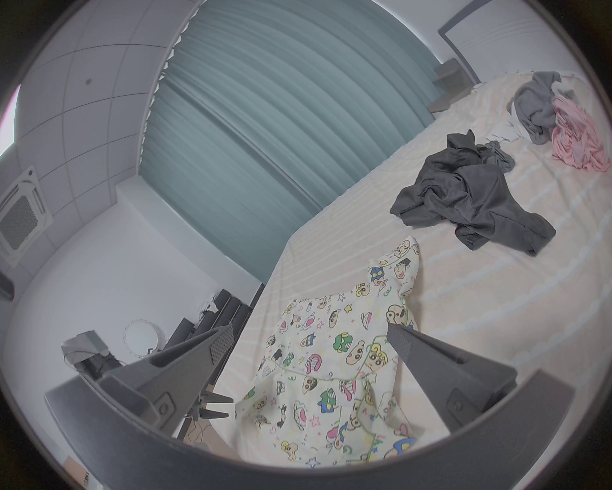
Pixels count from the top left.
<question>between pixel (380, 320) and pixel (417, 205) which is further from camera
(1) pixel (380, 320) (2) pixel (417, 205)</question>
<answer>(2) pixel (417, 205)</answer>
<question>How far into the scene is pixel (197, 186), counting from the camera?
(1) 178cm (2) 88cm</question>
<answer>(1) 178cm</answer>
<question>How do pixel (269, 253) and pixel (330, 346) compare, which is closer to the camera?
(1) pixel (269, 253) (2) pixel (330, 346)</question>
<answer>(2) pixel (330, 346)</answer>
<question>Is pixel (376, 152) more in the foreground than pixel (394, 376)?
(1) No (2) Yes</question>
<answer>(1) No</answer>
